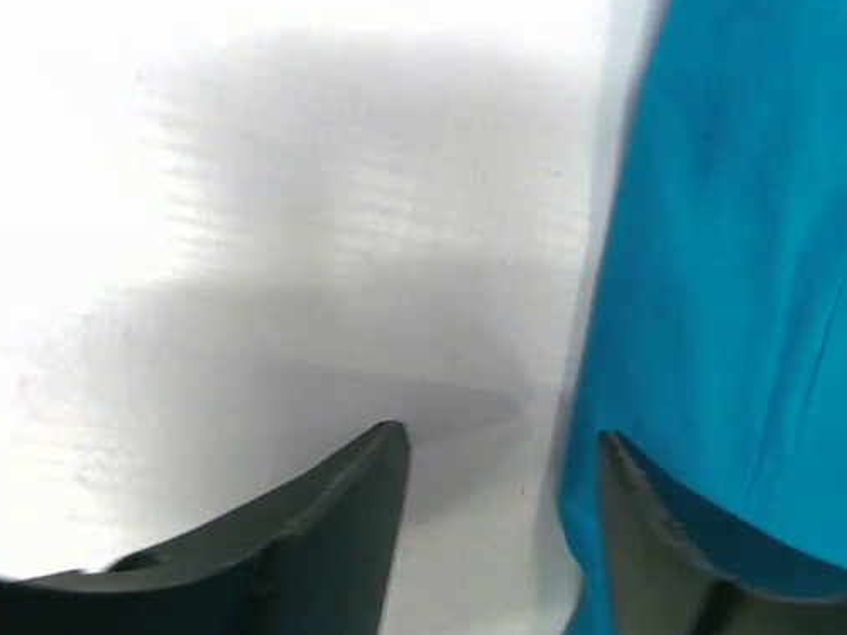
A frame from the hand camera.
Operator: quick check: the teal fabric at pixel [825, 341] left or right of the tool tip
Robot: Right.
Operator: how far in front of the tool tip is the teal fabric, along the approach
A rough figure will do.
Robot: 4 cm.
